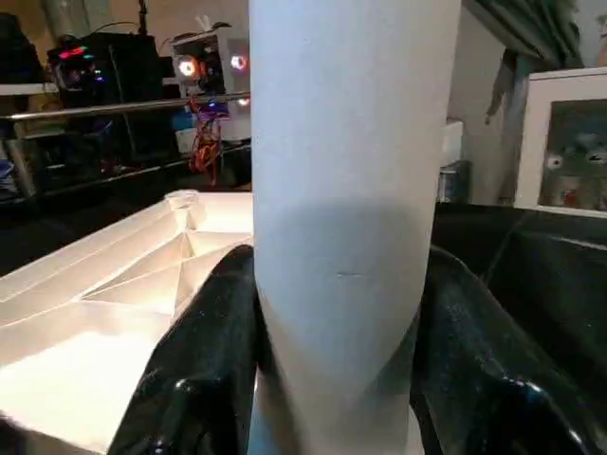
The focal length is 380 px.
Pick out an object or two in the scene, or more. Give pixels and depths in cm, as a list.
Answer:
- tube [346,189]: 7.3 cm

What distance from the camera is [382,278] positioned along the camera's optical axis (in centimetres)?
8.0

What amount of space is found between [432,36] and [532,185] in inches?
47.20

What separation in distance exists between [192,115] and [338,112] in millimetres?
1496

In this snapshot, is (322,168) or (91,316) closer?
(322,168)

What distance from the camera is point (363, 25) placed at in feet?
0.21

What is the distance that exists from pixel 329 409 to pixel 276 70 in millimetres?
78

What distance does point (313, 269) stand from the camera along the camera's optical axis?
0.08 m

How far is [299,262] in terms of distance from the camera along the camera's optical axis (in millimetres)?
80

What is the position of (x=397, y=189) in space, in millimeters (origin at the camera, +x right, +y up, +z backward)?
(19, 8, -76)

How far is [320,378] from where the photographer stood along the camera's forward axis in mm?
88

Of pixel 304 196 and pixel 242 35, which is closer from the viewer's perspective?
pixel 304 196

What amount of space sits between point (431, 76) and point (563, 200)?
4.026 ft

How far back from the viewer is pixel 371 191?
7.4cm

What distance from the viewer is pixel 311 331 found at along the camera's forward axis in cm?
8.5

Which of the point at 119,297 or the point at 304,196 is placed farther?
the point at 119,297

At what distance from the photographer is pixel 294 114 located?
0.07 metres

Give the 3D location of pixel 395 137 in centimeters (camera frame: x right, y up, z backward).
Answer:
(1.8, 1.8, -7.2)
